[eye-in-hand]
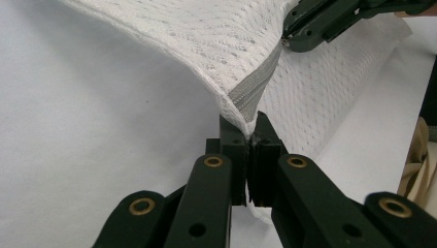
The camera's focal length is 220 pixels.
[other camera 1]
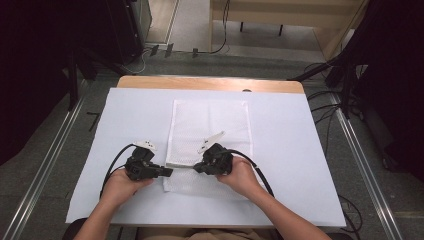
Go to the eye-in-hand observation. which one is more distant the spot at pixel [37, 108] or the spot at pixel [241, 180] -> The spot at pixel [37, 108]
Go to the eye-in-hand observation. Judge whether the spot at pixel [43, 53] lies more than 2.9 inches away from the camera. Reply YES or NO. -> YES
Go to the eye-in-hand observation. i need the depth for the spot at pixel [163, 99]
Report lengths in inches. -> ~5.5 inches
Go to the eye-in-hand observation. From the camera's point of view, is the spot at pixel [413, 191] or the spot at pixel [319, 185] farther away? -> The spot at pixel [413, 191]
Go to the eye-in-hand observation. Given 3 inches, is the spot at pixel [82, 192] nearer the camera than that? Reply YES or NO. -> NO
